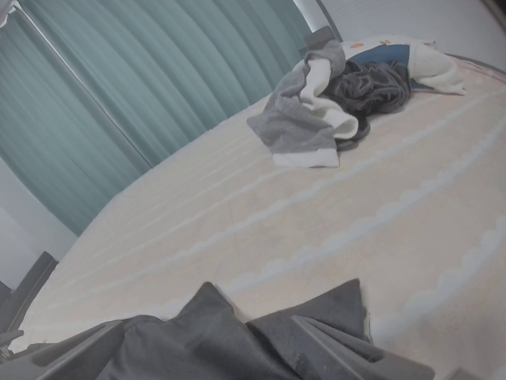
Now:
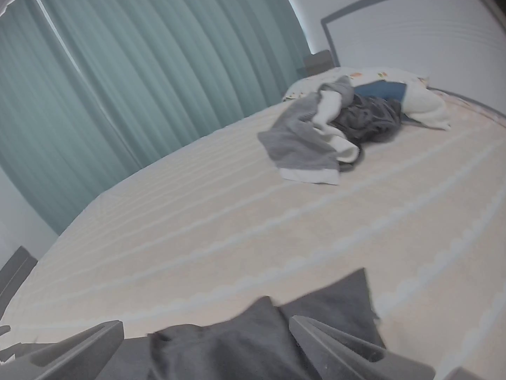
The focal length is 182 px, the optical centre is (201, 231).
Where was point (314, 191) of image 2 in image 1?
[309, 177]
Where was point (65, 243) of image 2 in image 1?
[80, 248]
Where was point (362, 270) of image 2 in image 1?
[357, 282]
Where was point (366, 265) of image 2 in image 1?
[364, 273]
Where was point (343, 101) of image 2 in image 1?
[333, 68]
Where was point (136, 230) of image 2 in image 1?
[134, 232]
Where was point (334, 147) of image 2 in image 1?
[329, 123]
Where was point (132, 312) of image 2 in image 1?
[117, 317]
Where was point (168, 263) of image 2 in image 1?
[153, 266]
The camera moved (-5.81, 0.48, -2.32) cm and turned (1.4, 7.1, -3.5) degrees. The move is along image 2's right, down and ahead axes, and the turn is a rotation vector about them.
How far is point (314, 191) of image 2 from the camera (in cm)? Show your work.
In image 1: (309, 177)
Lens distortion: too large to triangulate
Depth ≈ 24.7 cm
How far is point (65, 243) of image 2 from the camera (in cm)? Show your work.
In image 1: (80, 248)
Lens distortion: too large to triangulate
Depth ≈ 77.8 cm
